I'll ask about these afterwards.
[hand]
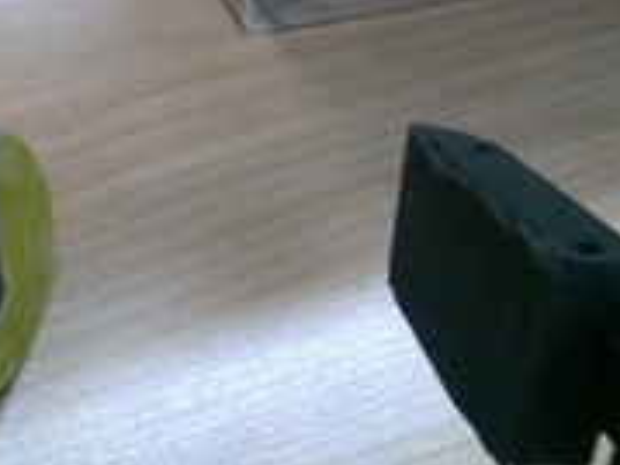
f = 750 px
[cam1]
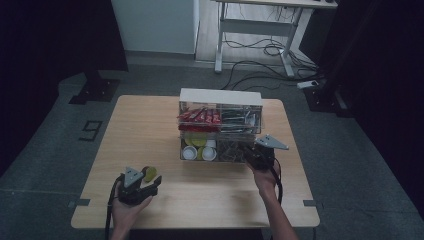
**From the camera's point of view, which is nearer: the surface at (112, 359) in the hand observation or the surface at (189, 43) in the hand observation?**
The surface at (112, 359) in the hand observation

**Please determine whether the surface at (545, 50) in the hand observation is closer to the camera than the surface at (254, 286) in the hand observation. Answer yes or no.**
No

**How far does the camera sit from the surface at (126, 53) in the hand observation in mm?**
222 millimetres

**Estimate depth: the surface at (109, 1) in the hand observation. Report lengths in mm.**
233 millimetres

